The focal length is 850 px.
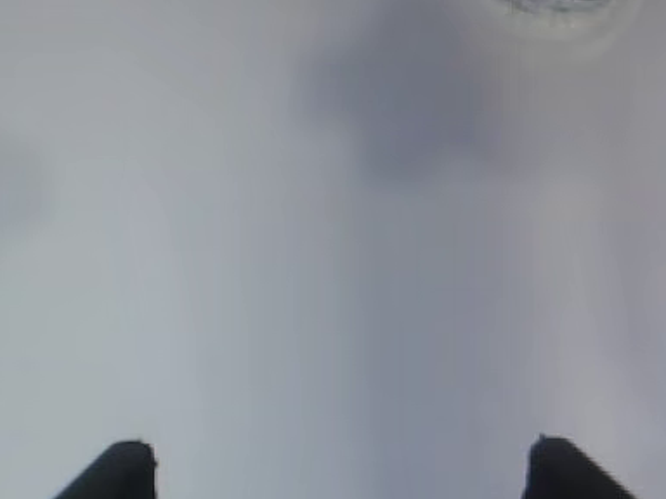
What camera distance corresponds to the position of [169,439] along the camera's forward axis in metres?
0.28

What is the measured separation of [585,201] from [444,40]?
75 mm

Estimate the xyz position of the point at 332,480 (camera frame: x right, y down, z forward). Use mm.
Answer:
(0, 80, 292)

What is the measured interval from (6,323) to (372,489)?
0.442 feet

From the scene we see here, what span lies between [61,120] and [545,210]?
0.17 meters

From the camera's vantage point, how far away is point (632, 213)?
307mm

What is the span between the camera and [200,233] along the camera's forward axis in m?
0.28

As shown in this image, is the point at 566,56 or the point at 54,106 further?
the point at 566,56

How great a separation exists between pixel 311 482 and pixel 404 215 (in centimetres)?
9.8

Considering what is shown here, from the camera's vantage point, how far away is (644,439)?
308 mm

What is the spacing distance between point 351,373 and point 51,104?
0.13 m

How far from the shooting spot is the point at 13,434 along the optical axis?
0.28m

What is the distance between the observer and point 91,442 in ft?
0.92

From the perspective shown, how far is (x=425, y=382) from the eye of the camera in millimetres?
296

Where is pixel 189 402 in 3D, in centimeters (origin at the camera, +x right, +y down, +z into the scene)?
(-4.8, 5.2, 28.5)

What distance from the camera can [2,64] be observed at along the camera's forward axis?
277 mm

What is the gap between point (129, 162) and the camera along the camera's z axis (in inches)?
11.11

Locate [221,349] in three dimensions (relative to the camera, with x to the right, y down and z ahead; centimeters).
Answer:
(-3.8, 3.4, 28.7)

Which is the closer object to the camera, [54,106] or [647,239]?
[54,106]

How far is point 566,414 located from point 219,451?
123 mm

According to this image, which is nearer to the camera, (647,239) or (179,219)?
(179,219)
